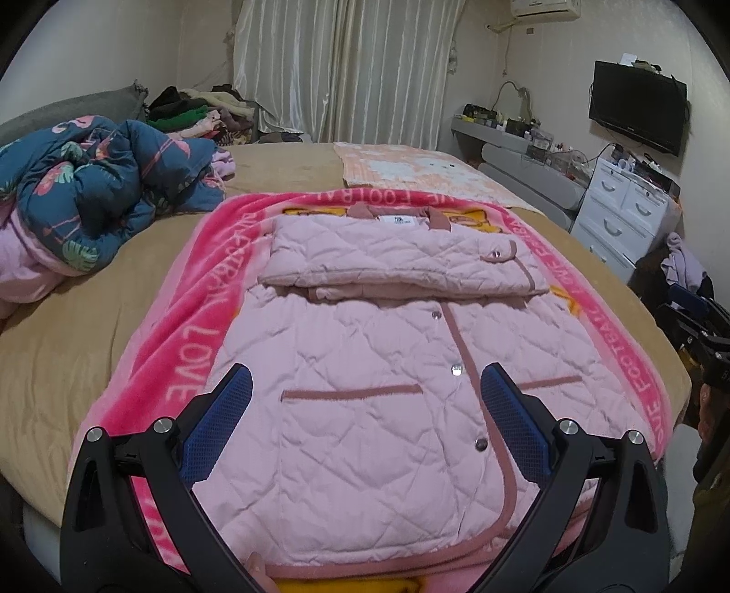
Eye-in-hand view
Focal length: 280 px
**Question:** Depth of the spot at pixel (334,111) from the viewer?
**Answer:** 2.286 m.

**Question:** Compute the depth of the spot at pixel (199,487) in camera coordinates.
**Answer:** 0.161 m.

**Question:** Does the camera see the spot at pixel (551,120) at a greater distance than the spot at pixel (309,413)?
**Answer:** Yep.

**Question:** Which object lies further away from the lens, the spot at pixel (346,51) or the spot at pixel (388,504)?
**Answer:** The spot at pixel (346,51).

**Question:** What's the depth of the spot at pixel (567,393) in this frame?
**Answer:** 0.272 m.

**Question:** Can you measure the spot at pixel (334,111) to the spot at pixel (551,120)?
**Answer:** 1.995 m.

